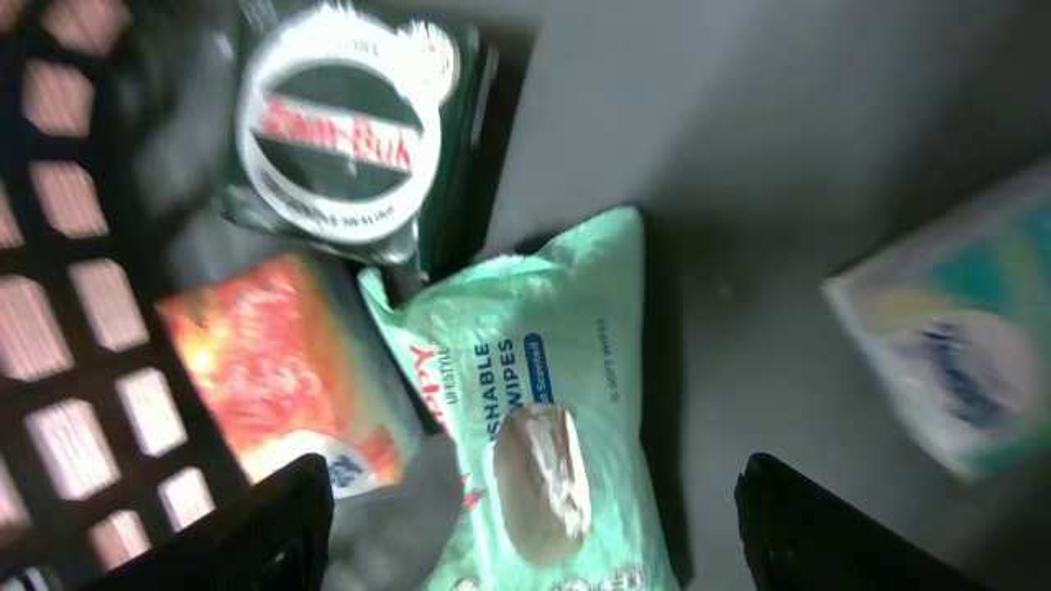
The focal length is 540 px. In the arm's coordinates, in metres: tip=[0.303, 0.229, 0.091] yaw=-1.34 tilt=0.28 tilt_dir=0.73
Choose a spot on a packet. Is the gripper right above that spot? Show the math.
Packet: at (513, 342)
Going straight down, the gripper lands at: (547, 398)
Gap right in the picture ~ -0.009 m
Gap up in the picture ~ 0.013 m
Picture right, in the arm's axes = (cos(yaw), sin(yaw)) = (cos(-1.34), sin(-1.34)) = (0.229, -0.973)
Picture up, in the arm's axes = (-sin(yaw), cos(yaw)) = (0.973, 0.229)
Move = gap right * picture right + gap up * picture up = -0.009 * (0.229, -0.973) + 0.013 * (0.973, 0.229) = (0.011, 0.012) m
Target = tip + move = (0.303, 0.229) + (0.011, 0.012) = (0.314, 0.241) m
Distance to move = sqrt(0.011**2 + 0.012**2) = 0.016 m
Lined up (within 0.02 m)? 0.016 < 0.02, so yes
